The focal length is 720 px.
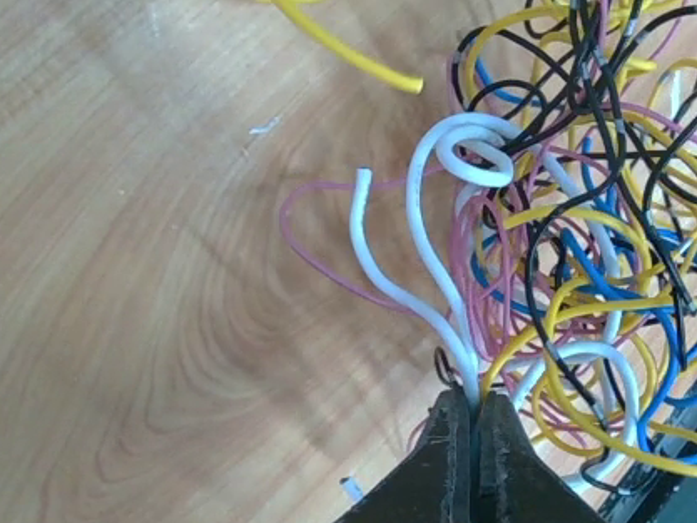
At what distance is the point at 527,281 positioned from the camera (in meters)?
0.155

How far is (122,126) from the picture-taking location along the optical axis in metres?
0.146

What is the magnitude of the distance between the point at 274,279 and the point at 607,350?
77 millimetres

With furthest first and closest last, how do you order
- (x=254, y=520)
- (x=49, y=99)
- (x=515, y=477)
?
(x=254, y=520), (x=49, y=99), (x=515, y=477)

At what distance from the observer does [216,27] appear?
5.92 inches

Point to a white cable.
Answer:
(430, 251)

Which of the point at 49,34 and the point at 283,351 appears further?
the point at 283,351

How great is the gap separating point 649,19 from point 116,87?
6.04 inches

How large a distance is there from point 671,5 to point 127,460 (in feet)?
0.645

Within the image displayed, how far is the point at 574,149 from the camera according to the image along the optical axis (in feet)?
0.533

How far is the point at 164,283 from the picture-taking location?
157 mm

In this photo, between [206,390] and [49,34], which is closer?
[49,34]

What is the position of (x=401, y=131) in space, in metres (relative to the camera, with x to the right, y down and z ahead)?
(0.013, -0.031, 0.177)

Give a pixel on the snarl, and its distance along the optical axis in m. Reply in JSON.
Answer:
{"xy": [595, 251], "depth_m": 0.166}

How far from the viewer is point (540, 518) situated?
3.14 inches

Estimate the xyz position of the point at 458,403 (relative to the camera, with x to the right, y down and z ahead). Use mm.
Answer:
(20, 26, 131)

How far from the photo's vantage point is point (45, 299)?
146 millimetres

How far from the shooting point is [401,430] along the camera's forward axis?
20.1 centimetres

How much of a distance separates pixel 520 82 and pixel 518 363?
0.237 feet
